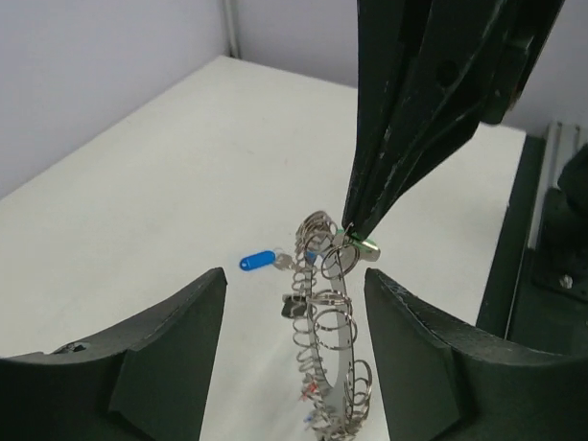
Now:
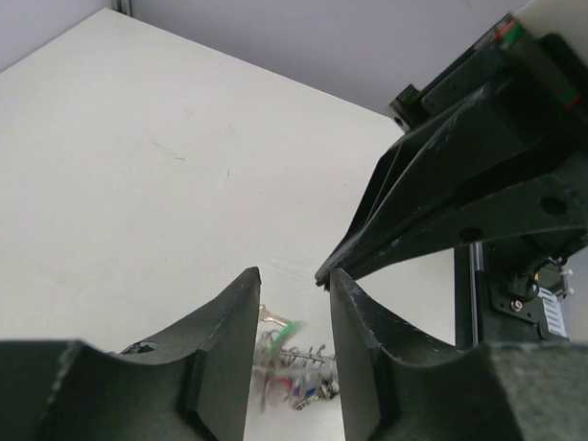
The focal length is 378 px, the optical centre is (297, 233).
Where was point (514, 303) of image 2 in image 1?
[563, 279]
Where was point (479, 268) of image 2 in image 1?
[529, 246]
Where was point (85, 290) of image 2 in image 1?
[163, 235]
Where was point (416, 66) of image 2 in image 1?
hidden
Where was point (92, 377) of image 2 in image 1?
on the gripper
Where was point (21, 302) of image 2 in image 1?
[123, 240]
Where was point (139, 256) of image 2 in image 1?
[204, 217]
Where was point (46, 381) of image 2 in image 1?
on the gripper
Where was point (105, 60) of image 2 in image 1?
[212, 88]
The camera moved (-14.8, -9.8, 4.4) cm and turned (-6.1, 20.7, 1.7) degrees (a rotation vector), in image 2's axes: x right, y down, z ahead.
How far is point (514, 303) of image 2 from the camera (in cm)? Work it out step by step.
Match in image 1: (563, 279)
Lens distortion: small
With the camera's turn undone = (563, 279) rotated by (6.1, -20.7, -1.7) degrees = (394, 229)
Parallax in x = 394 - 514 = -120 px
Pixels from centre = 394 - 297 = 97 px
Depth = (focal length * move right - pixels from centre * move ahead) / parallax = (378 * (-14.8) - 97 * 4.4) / (-120) = (-5594.4 - 426.8) / (-120) = -6021.2 / (-120) = 50.2 cm
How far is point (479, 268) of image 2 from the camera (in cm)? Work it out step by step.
Match in image 1: (529, 246)
Lens distortion: small
With the camera's turn undone = (529, 246) rotated by (6.1, -20.7, -1.7) degrees = (369, 202)
Parallax in x = 369 - 479 = -110 px
Pixels from centre = 369 - 297 = 72 px
Depth = (focal length * move right - pixels from centre * move ahead) / parallax = (378 * (-14.8) - 72 * 4.4) / (-110) = (-5594.4 - 316.8) / (-110) = -5911.2 / (-110) = 53.7 cm
